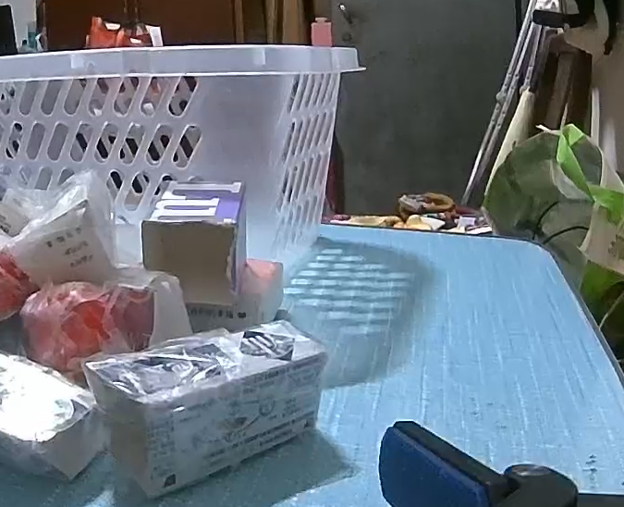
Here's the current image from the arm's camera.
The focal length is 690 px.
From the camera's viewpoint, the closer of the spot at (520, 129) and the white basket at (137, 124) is the white basket at (137, 124).
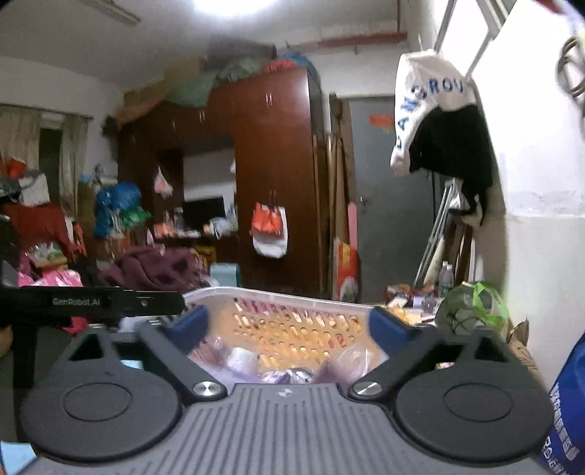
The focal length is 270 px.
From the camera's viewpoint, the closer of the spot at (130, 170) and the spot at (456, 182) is the spot at (456, 182).
